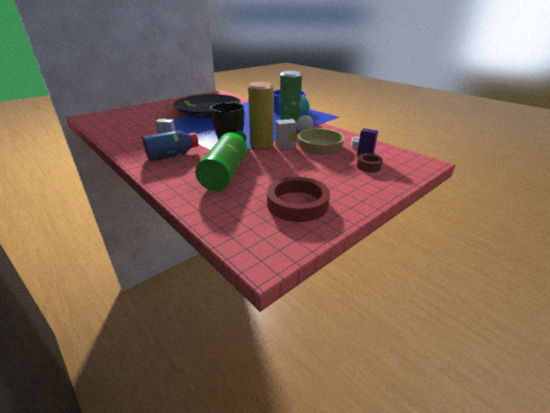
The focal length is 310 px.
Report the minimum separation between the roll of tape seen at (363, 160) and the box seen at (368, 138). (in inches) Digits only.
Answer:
0.5
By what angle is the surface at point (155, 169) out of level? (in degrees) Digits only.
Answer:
0
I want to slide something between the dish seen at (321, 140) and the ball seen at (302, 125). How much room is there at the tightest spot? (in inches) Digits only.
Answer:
0.9
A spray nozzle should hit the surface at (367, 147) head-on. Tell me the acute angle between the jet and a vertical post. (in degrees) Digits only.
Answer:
90
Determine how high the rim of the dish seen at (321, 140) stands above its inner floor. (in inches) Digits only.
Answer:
0.9
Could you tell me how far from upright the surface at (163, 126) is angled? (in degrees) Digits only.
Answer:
1
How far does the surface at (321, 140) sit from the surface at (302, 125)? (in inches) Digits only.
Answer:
2.6
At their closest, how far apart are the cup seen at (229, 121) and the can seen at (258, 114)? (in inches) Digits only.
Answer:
0.6
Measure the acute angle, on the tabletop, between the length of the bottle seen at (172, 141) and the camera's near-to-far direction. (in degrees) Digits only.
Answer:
58
